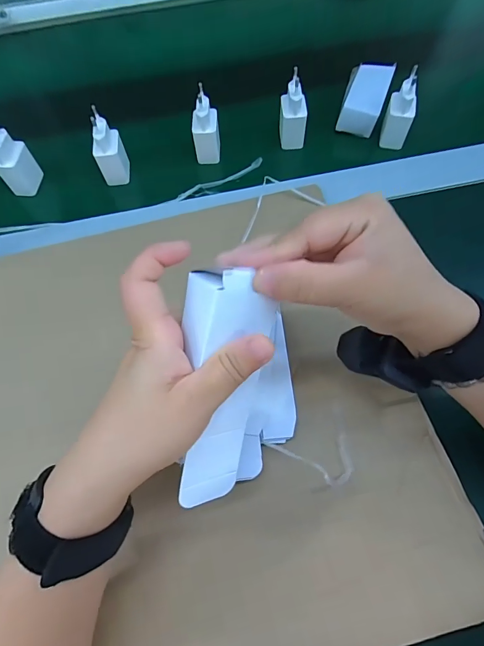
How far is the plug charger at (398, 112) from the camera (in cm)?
43.4
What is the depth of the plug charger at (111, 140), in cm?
42.6
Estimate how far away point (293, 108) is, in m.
0.425
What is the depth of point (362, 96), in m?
0.460
